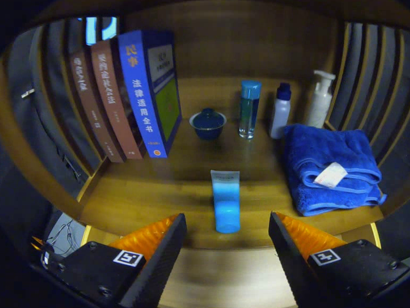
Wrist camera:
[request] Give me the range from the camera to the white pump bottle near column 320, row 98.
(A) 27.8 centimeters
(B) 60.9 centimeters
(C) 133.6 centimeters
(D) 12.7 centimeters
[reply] A
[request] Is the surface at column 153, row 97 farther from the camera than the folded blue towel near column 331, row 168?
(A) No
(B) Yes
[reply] B
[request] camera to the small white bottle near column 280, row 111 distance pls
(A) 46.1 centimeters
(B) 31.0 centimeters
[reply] B
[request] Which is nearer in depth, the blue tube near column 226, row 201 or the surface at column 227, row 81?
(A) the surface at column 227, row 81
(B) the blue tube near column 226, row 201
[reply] B
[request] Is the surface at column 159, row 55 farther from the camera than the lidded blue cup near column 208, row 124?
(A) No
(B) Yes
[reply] A
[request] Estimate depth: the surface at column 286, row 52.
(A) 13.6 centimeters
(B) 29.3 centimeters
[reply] B
